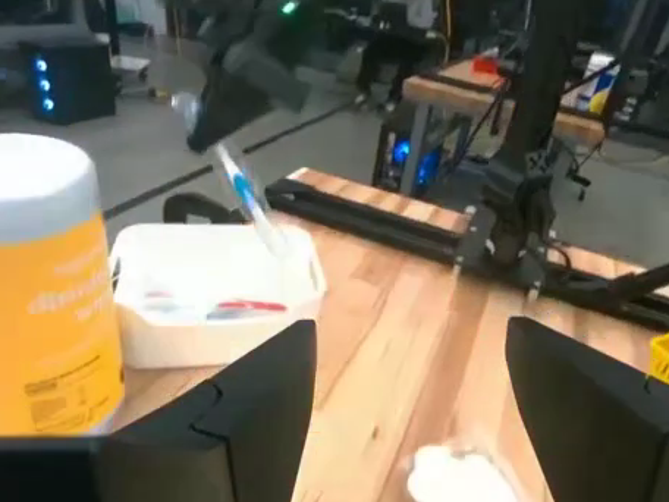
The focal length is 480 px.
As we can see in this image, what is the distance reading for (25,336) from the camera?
30.9 centimetres

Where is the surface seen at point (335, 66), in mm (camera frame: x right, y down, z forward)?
(16, -1766, 4575)

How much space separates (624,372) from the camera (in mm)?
73

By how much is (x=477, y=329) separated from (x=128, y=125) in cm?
367.5

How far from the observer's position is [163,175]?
296.4 cm

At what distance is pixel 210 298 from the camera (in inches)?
20.69

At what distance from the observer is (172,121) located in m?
3.857

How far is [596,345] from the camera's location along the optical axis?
55.7cm

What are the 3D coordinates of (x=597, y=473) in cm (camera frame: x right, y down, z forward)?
(4.0, 3.4, 6.9)

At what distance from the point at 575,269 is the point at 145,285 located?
0.587m

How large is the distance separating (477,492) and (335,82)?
15.497 ft

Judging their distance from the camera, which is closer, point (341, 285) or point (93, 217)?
point (93, 217)

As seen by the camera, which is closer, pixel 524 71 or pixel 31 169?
pixel 31 169

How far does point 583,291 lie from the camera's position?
626mm

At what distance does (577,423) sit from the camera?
0.074 m

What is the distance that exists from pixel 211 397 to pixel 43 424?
35.0cm

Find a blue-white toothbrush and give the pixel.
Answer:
[250, 201]
